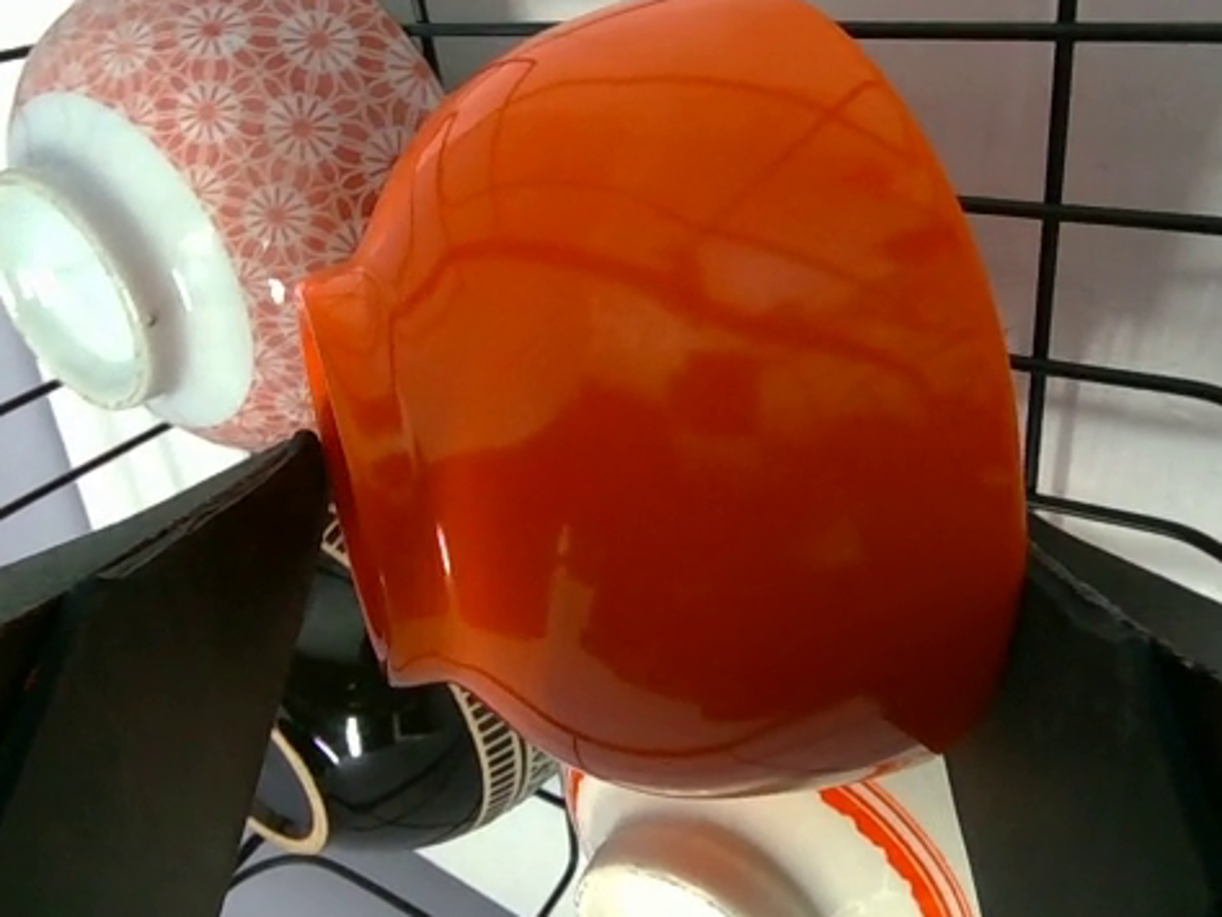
Q: The red-and-white patterned bowl at (195, 169) is where the black striped bowl at (386, 750) has to end up. Which way does it move, left or right?
A: left
Q: Judging by the photo, is the plain glossy orange bowl at (683, 378) more to the left or more to the right than the red-and-white patterned bowl at (195, 169)?
A: right
Q: Which is it in the photo: is the plain glossy orange bowl at (683, 378) up or down from the black striped bowl at (386, 750)?
A: up
Q: To get the red-and-white patterned bowl at (195, 169) over to the plain glossy orange bowl at (683, 378), would it have to move closer to the camera or farther from the camera?
A: closer
Q: Is the plain glossy orange bowl at (683, 378) too broad to fit between fingers with a 3.5 inches opening?
A: no
Q: From the camera's point of view, does the plain glossy orange bowl at (683, 378) need to move closer or farther to get to the black striped bowl at (386, 750)?
A: farther
